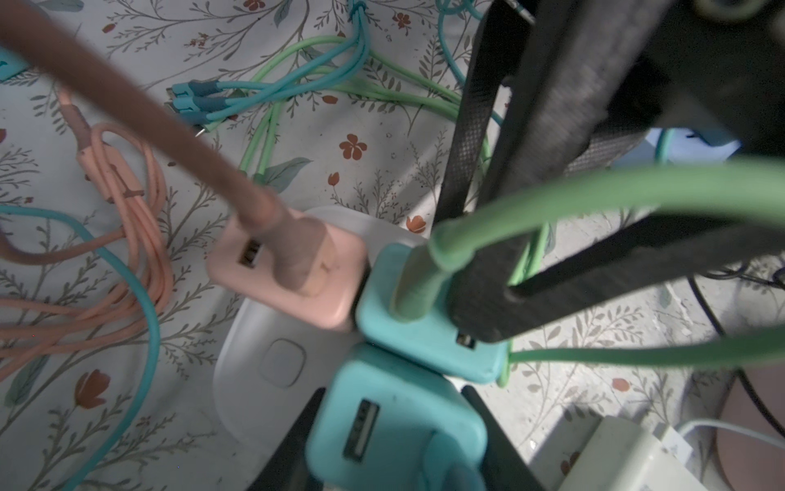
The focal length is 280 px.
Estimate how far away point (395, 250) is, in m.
0.078
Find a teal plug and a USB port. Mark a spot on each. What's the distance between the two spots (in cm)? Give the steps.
Teal plug: pixel (388, 404), depth ≈ 6.6 cm
USB port: pixel (358, 440), depth ≈ 6.4 cm
Offset across the image ≈ 1.0 cm
Depth offset = 6.6 − 6.4 = 0.2 cm
Total distance = √(offset across the image² + depth offset²) = √(1.0² + 0.2²) = 1.0 cm
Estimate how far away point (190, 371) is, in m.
0.133
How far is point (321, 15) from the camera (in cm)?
20.0
